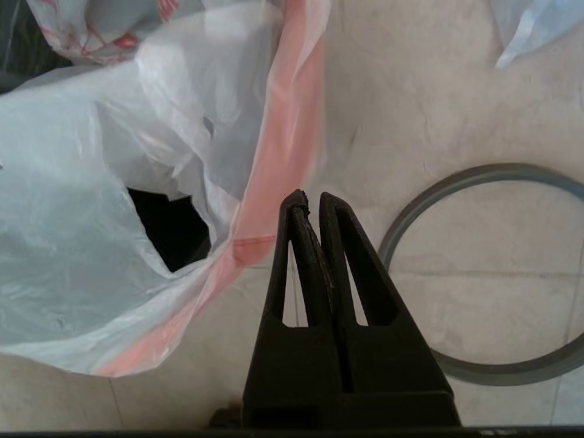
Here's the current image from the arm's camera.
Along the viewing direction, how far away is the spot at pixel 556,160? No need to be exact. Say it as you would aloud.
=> Thirty-seven centimetres.
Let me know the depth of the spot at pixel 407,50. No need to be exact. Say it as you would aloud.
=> Thirty-six centimetres.
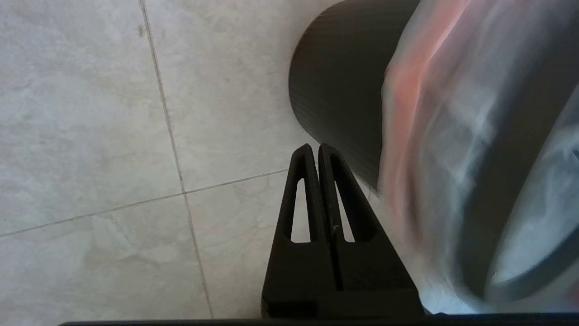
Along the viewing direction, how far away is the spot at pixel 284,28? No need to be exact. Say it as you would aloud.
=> Thirty-five centimetres.
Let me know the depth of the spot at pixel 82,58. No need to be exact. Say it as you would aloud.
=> Twenty-eight centimetres.
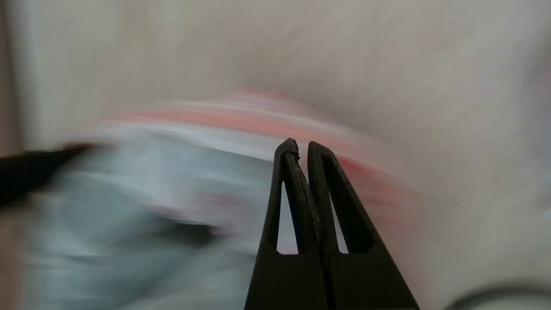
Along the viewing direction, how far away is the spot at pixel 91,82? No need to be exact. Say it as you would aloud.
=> Fifty-two centimetres.
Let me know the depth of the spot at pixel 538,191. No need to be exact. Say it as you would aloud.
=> Thirty-three centimetres.
